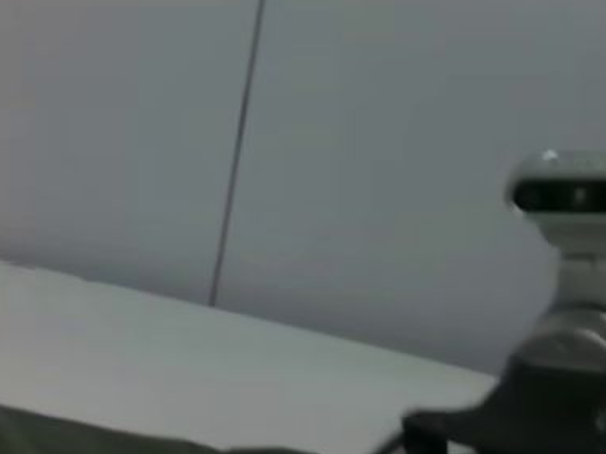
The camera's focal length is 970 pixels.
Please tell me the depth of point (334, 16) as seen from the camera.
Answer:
903 millimetres
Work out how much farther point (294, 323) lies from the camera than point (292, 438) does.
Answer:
329 millimetres
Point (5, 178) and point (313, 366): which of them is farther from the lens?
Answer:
point (5, 178)
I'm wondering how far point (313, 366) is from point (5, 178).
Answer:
412 millimetres
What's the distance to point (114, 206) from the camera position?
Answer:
968 millimetres
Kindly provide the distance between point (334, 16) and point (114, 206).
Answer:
286 millimetres
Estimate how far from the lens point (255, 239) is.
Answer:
937 millimetres
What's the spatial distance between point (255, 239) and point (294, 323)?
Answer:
87 millimetres
